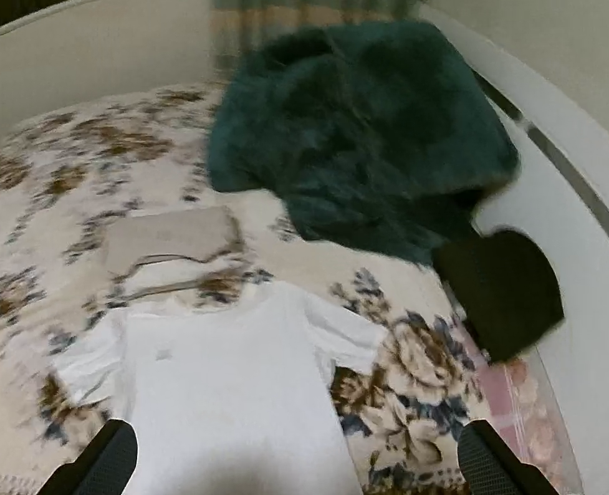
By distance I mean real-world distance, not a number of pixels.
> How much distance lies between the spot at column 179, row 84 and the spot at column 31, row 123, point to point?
70.0 centimeters
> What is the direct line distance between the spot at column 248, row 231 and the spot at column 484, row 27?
84.2 centimeters
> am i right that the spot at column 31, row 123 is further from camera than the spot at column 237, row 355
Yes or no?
yes
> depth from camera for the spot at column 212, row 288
69.9 centimeters
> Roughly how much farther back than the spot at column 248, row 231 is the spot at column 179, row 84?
64.3 centimeters
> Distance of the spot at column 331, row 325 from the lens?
65.0 centimeters
